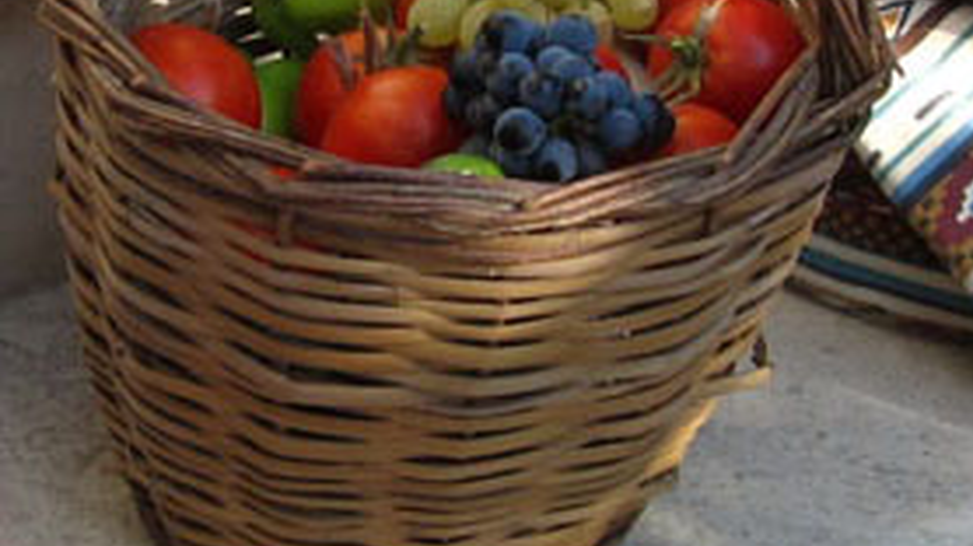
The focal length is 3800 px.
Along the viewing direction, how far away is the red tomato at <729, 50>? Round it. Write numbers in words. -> six feet
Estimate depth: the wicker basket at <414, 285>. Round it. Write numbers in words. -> five feet
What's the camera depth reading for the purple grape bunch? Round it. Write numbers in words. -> five feet
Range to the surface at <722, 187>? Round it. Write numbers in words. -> five feet
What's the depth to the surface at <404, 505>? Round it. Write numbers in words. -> five feet
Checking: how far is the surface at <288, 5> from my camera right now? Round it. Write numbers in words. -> six feet
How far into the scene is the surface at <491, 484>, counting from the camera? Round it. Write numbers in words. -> five feet
